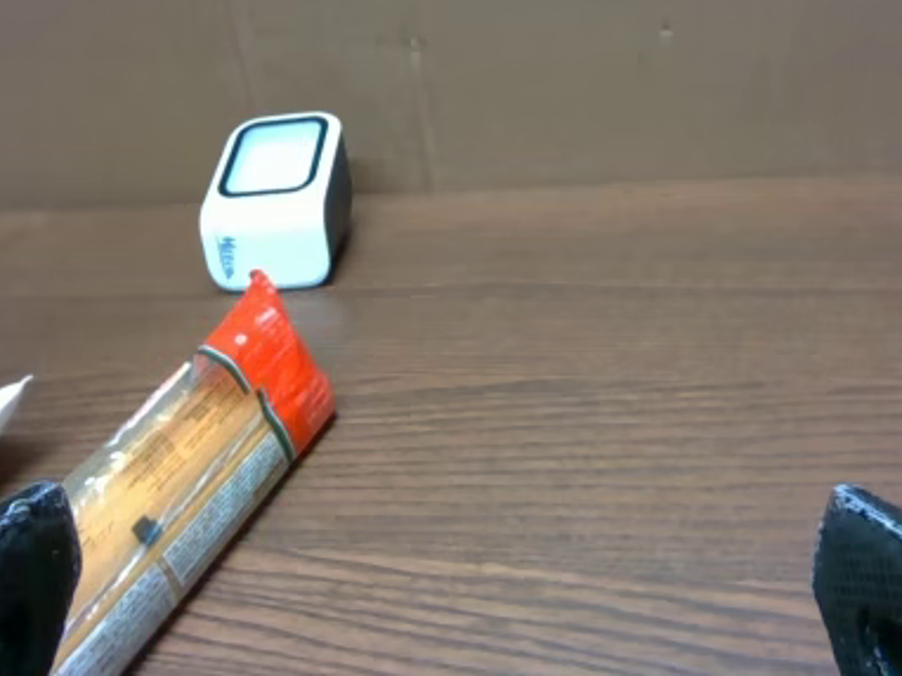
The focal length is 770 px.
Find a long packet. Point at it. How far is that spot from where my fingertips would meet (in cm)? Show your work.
Where the fingertips would meet: pixel (440, 529), depth ≈ 9.5 cm
Long packet: pixel (168, 488), depth ≈ 29.7 cm
Forward = object depth - fingertip depth = 29.7 - 9.5 = 20.2 cm
Right of the fingertips ≈ -10.6 cm
Down from the fingertips ≈ 5.9 cm
Straight-line distance = √(forward² + right² + down²) = √(20.2² + (-10.6)² + 5.9²) = 23.6 cm
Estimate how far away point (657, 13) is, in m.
0.56
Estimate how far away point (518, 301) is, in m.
0.48
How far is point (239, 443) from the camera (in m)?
0.33
